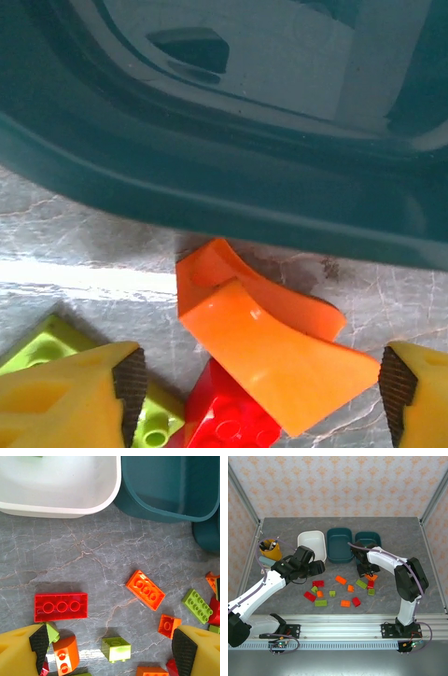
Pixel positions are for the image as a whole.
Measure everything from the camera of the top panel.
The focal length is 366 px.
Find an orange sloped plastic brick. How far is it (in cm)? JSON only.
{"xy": [276, 358], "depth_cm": 10.7}
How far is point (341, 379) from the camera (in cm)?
11.6
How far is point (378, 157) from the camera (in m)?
0.12
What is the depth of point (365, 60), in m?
0.11
